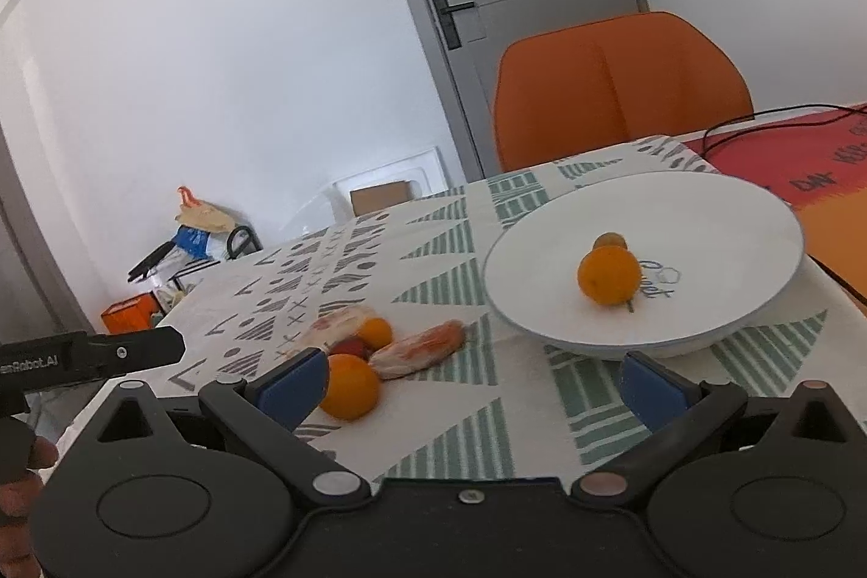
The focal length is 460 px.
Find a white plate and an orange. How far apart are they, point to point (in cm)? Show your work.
White plate: pixel (733, 220), depth ≈ 28.0 cm
Orange: pixel (609, 276), depth ≈ 26.1 cm
Difference across the image ≈ 10.7 cm
Depth difference = 28.0 - 26.1 = 1.9 cm
Total distance = √(difference across the image² + depth difference²) = √(10.7² + 1.9²) = 10.9 cm
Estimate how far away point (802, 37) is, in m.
0.71
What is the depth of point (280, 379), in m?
0.10
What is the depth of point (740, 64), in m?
1.03
